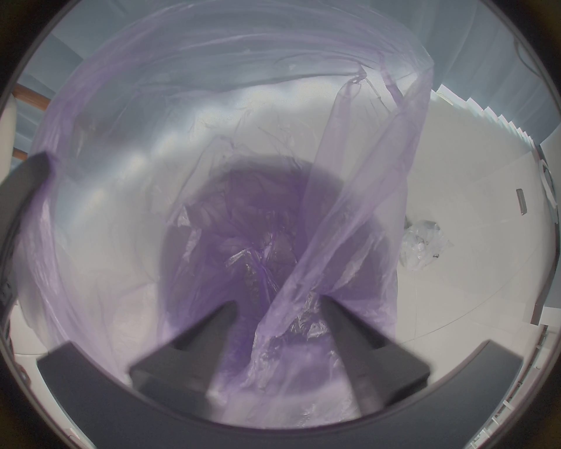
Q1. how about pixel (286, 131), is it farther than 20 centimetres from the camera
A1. Yes.

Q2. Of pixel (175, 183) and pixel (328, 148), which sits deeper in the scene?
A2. Pixel (175, 183).

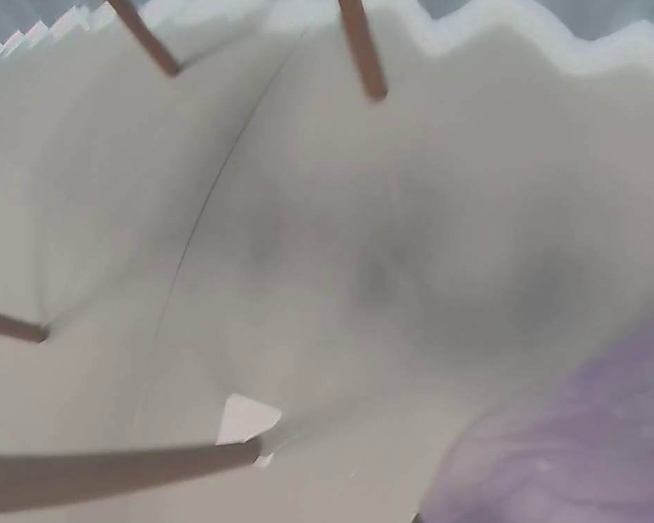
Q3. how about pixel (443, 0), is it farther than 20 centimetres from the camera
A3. Yes.

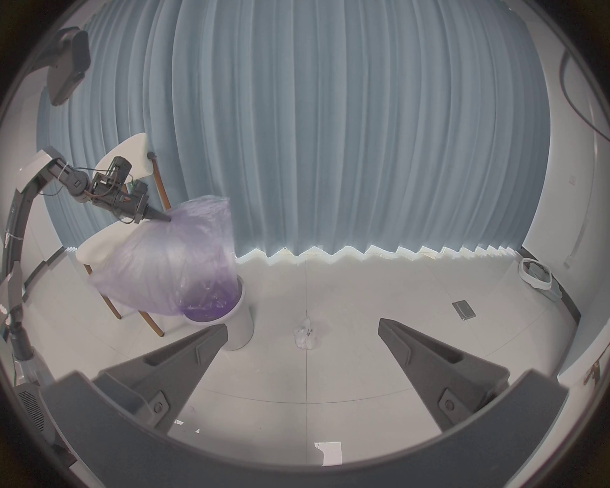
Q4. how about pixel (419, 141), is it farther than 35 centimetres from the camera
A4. Yes.

